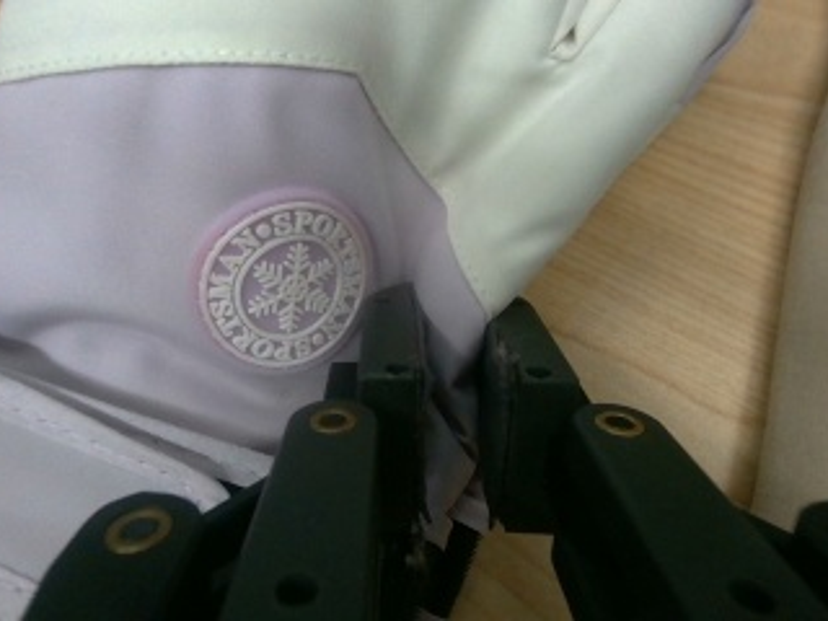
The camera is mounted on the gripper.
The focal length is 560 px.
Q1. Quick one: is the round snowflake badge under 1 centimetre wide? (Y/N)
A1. N

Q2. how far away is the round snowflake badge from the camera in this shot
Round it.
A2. 9 centimetres

